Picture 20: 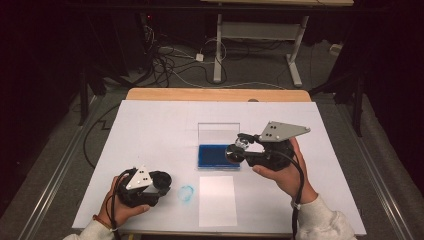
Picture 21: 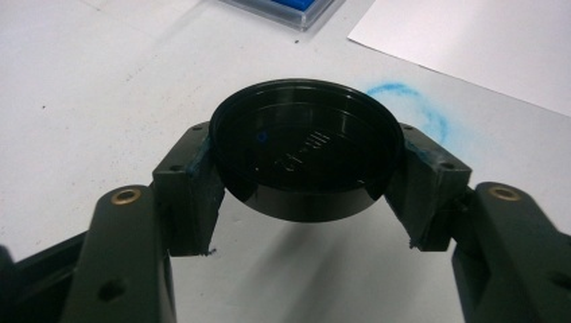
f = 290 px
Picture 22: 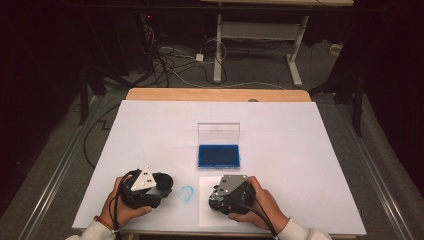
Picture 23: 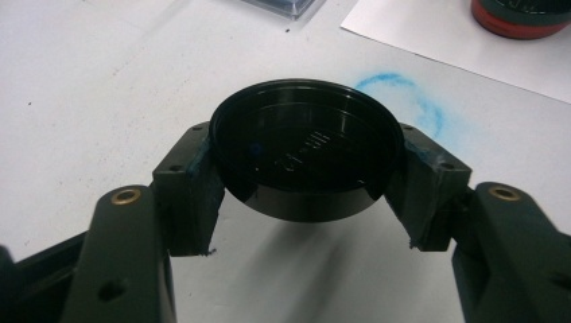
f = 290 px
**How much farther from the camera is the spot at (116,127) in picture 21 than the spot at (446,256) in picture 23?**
5.5 cm.

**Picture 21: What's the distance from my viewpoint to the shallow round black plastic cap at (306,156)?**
10.1 cm.

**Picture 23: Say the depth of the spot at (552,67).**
14.7 cm.

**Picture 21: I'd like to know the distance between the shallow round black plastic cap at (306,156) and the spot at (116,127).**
13.0 cm.

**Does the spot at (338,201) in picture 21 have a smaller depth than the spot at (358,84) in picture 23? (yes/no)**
Yes.

